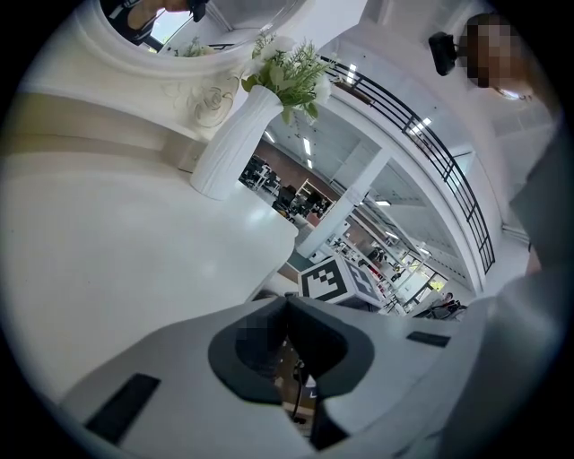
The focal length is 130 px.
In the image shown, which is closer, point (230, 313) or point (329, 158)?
point (230, 313)

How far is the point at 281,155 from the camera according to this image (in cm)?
410.1

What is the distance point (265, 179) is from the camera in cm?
423.4

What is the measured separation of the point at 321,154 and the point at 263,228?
4.198 m

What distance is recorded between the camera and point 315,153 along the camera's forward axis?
378.1 centimetres

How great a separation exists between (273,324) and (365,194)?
97.34 inches

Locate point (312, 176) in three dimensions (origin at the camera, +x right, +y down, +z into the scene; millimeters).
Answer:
(818, -1580, 4038)

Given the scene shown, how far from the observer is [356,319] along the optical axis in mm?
63

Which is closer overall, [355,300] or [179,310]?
[179,310]

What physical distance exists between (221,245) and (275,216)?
0.974ft

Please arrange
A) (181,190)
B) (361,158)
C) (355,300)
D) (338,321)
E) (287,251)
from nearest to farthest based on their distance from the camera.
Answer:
(338,321) < (355,300) < (181,190) < (287,251) < (361,158)

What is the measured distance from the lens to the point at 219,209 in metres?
0.242

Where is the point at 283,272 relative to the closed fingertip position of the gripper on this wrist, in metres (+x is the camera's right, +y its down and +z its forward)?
(-0.015, 0.080, 0.267)

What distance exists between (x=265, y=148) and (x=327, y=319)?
4926 mm

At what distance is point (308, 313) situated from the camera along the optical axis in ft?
0.252

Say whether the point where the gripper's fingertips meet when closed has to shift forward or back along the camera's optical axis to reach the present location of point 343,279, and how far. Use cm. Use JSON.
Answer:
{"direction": "forward", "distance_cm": 2.5}

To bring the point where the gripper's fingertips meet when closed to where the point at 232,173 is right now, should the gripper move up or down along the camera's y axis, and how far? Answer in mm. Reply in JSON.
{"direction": "up", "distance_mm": 159}

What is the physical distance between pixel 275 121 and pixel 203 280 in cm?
508.7

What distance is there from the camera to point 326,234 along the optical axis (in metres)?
2.315

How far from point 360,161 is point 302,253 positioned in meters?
2.664

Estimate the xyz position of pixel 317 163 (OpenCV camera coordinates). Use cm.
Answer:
(93.8, -193.3, 386.9)

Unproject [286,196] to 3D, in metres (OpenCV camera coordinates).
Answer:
(0.006, -0.788, 3.507)

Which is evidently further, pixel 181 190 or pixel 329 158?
pixel 329 158

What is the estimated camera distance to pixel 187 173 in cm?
26.4

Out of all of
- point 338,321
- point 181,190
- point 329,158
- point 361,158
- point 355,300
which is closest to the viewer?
point 338,321

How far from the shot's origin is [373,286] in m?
0.166

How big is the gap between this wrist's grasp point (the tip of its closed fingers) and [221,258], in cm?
10.1
